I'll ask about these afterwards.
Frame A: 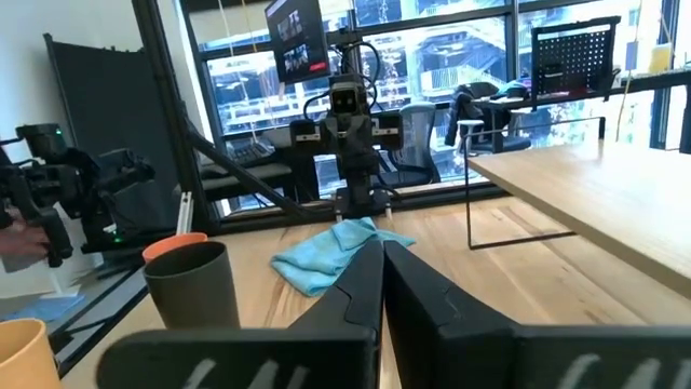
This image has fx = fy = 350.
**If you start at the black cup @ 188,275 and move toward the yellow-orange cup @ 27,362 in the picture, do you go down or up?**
down

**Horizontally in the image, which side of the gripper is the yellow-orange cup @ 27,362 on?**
left

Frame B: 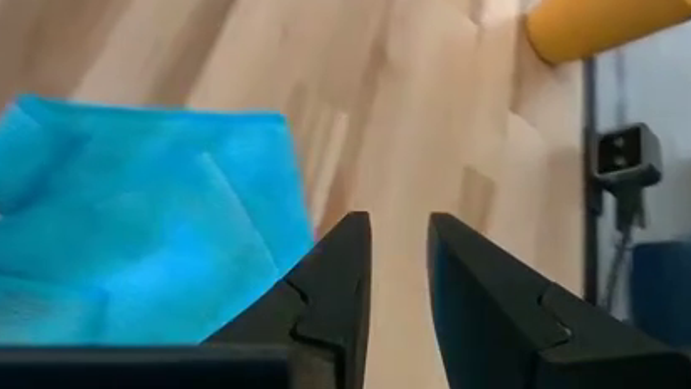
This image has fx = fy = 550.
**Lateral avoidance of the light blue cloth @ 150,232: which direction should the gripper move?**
right

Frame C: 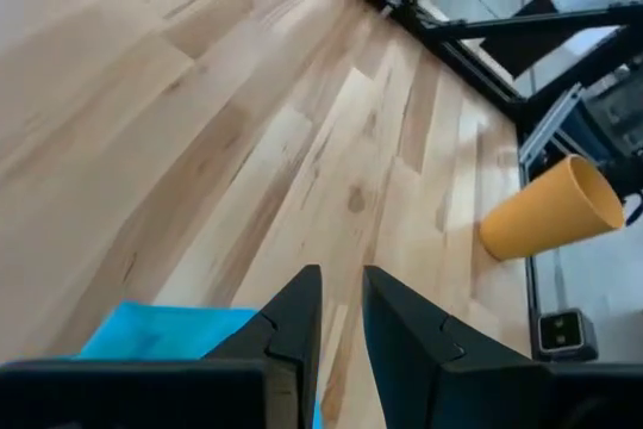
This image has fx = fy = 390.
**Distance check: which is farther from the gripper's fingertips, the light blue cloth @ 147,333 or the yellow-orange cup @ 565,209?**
yellow-orange cup

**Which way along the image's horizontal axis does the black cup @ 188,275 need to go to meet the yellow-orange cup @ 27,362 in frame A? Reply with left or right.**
left

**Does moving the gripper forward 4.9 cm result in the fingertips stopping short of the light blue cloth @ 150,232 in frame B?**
yes

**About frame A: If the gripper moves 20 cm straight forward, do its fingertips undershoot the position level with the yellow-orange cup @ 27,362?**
no

